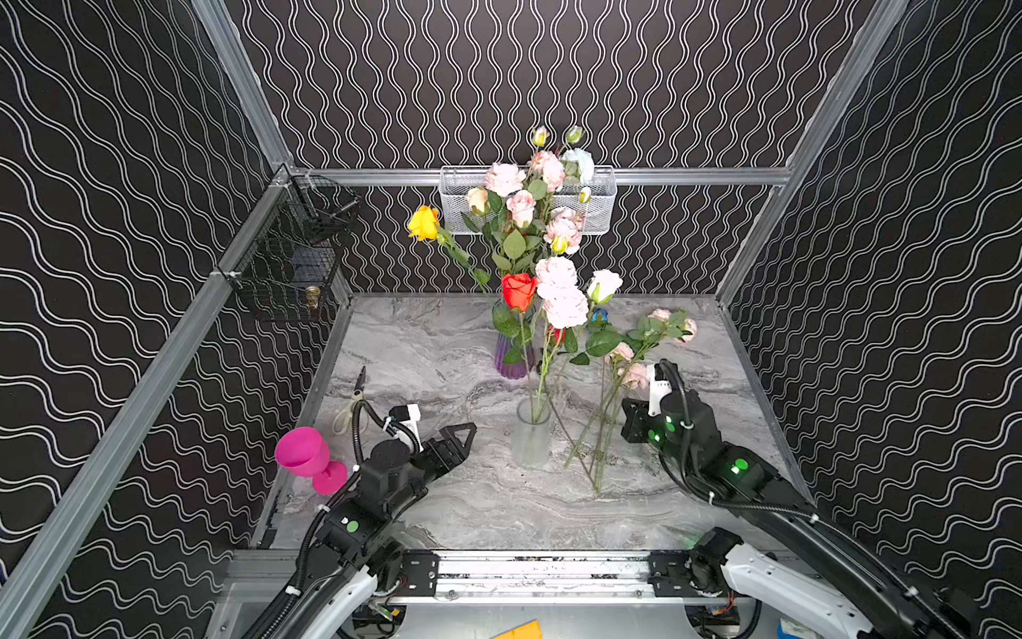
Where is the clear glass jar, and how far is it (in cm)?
(532, 427), 81.5 cm
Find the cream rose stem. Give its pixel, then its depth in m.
(477, 198), 0.810 m
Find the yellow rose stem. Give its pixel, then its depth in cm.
(423, 220), 77.7 cm
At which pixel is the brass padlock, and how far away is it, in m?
(312, 291), 0.829 m
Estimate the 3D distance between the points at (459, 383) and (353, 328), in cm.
36.9
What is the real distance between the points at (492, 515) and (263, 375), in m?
0.576
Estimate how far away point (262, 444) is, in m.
0.867
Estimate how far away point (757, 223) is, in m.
1.055
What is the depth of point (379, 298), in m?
1.223
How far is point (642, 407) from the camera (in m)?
0.690
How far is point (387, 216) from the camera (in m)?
1.061
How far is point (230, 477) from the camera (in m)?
0.767
